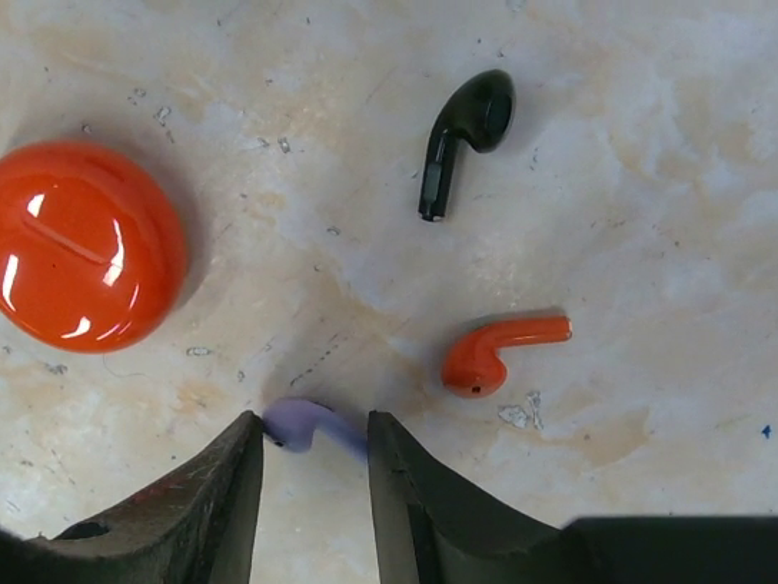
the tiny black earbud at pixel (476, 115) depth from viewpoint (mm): 111
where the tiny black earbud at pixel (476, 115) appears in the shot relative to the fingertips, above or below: above
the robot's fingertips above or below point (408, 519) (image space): above
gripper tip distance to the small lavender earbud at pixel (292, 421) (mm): 8
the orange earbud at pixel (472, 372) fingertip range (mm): 43
